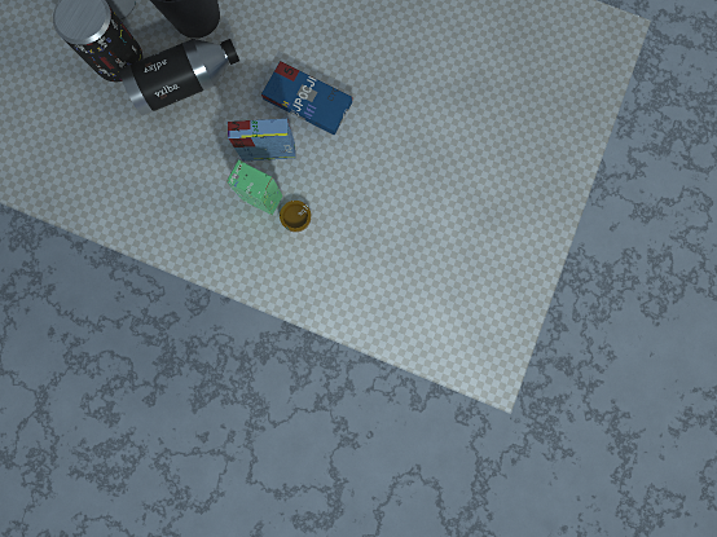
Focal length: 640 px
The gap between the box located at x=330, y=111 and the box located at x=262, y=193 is 10.1 cm.
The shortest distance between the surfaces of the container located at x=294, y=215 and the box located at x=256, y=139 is 5.8 cm.
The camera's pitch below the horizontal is 85 degrees.
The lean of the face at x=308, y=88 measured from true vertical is 90 degrees.
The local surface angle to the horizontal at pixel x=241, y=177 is 0 degrees.
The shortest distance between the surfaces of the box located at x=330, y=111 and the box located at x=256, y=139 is 3.3 cm.
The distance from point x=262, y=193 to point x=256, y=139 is 6.8 cm.
